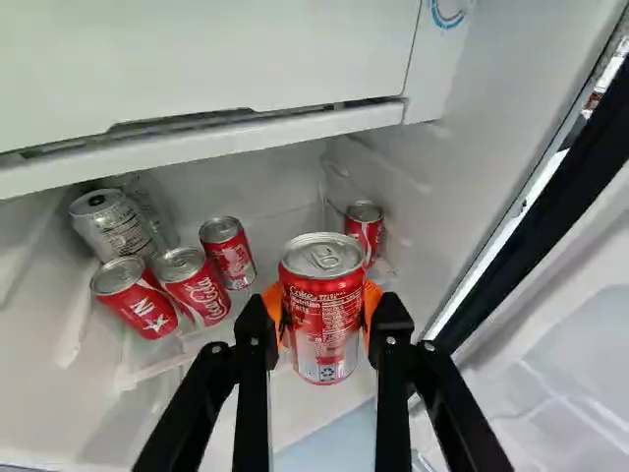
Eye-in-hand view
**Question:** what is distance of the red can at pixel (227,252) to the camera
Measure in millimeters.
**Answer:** The depth is 296 millimeters.

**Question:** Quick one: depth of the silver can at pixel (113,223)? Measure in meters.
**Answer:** 0.26 meters.

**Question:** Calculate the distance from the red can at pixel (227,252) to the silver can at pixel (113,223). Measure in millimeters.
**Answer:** approx 123 millimeters

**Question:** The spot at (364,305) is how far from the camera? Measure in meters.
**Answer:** Somewhere near 0.16 meters.

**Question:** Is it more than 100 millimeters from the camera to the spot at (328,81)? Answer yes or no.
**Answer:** yes

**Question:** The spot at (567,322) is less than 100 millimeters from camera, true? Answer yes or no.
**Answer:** no

